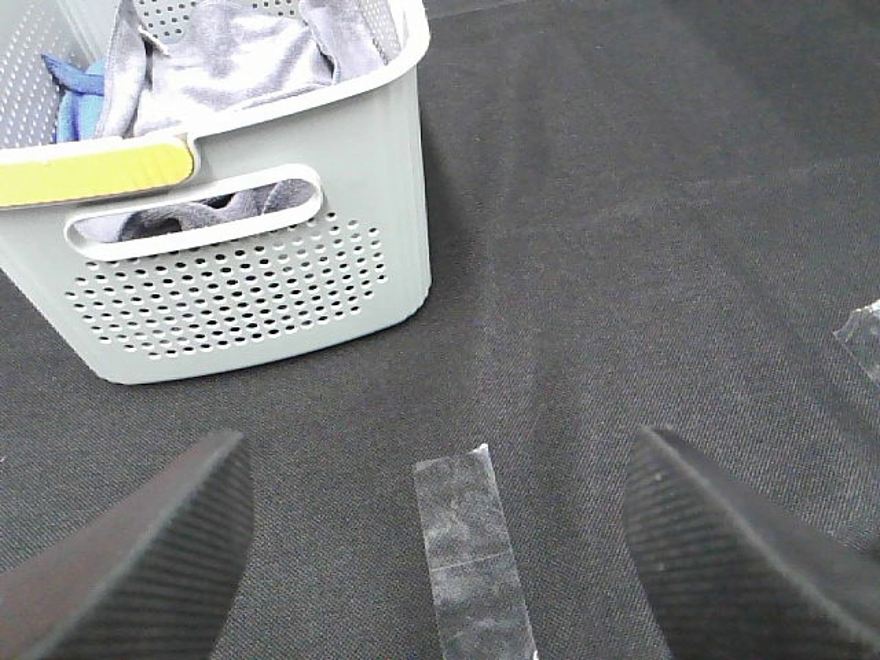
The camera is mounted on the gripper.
Sideways, where's the yellow-green strip compared to the fingertips, in cm? Just the number. Use signs: + is right.

-14.2

How much further along its pointing direction must the tool tip go to reach the level of the yellow-green strip, in cm? Just the number.

19.3

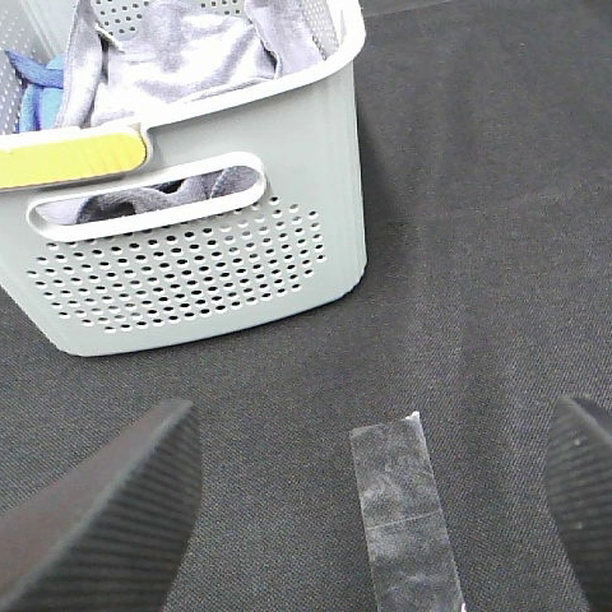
Sideways, where's the basket at 223,273 compared to the fingertips, in cm? Just the number. Count right as positive.

-8.8

How much further along its pointing direction must the tool tip go to reach the level of the basket at 223,273, in cm? Just the number.

26.6

